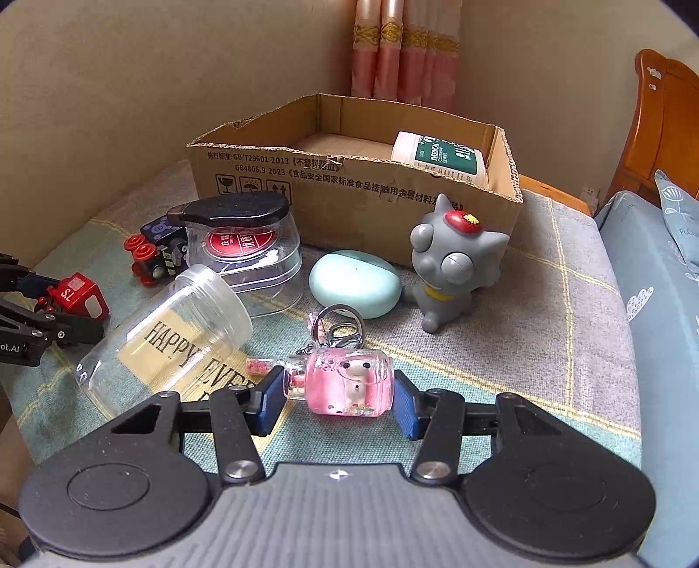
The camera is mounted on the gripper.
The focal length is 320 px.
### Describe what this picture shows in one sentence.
A robot gripper holds a small pink keychain over a cloth-covered table with a cardboard box, a grey figurine, clear plastic containers and other small items.

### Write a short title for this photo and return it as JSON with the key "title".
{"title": "Robot Gripper at a Cluttered Table"}

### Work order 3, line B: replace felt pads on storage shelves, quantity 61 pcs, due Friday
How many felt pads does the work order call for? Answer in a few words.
61 pcs

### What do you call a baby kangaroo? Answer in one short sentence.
A baby kangaroo is called a joey.

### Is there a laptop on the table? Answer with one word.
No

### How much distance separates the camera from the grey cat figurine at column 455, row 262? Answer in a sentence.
Measured from the camera, the grey cat figurine at column 455, row 262 is 16.2 centimeters away.

